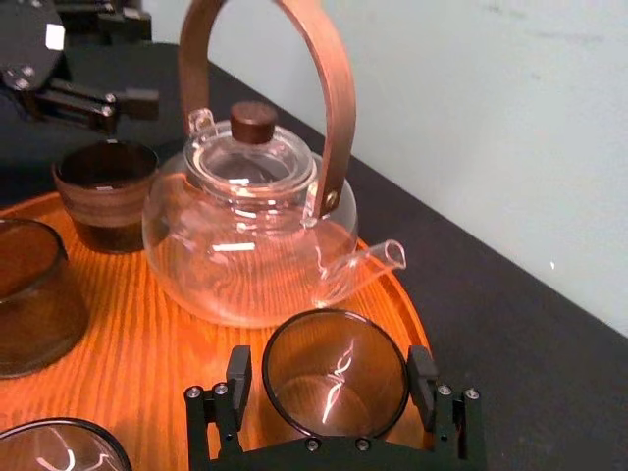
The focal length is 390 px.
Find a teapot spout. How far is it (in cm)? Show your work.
Location: (360, 267)
Edge pixels: (348, 255), (363, 285)
Apparent size = sqrt((363 - 348)^2 + (285 - 255)^2) = 34 px
Physical size ≈ 1.9 cm
Depth = focal length * physical size / apparent size = 390 * 1.9 / 34 = 21.8 cm
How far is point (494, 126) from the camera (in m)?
0.333
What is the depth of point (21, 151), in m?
0.381
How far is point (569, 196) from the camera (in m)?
0.305
